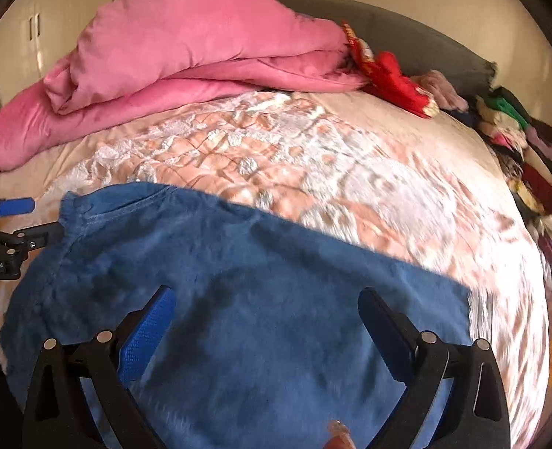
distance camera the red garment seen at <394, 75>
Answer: 59.9 centimeters
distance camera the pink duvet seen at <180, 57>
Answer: 27.1 centimeters
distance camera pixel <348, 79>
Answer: 63.4 centimeters
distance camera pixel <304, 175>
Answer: 27.4 centimeters
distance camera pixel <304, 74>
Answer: 52.7 centimeters
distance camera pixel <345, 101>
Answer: 56.9 centimeters
